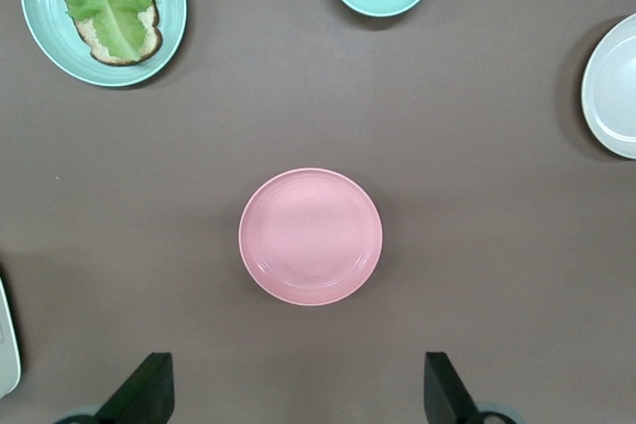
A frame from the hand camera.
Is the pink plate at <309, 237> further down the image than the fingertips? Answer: no
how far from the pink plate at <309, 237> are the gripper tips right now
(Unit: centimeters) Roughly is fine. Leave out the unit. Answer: 44
